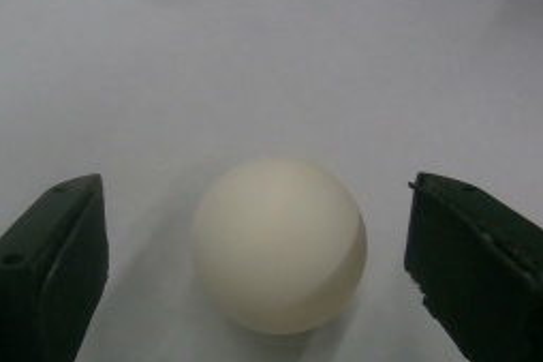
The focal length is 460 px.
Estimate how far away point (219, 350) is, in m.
0.111
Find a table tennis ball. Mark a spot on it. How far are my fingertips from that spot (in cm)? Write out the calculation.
Where the fingertips would meet: pixel (254, 202), depth ≈ 11.2 cm
Table tennis ball: pixel (278, 228), depth ≈ 9.3 cm
Forward = object depth - fingertip depth = 9.3 - 11.2 = -1.9 cm
Right of the fingertips ≈ 0.3 cm
Down from the fingertips ≈ 0.4 cm
Distance = √(forward² + right² + down²) = √((-1.9)² + 0.3² + 0.4²) = 2.0 cm
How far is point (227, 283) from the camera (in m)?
0.097
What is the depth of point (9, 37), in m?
0.163
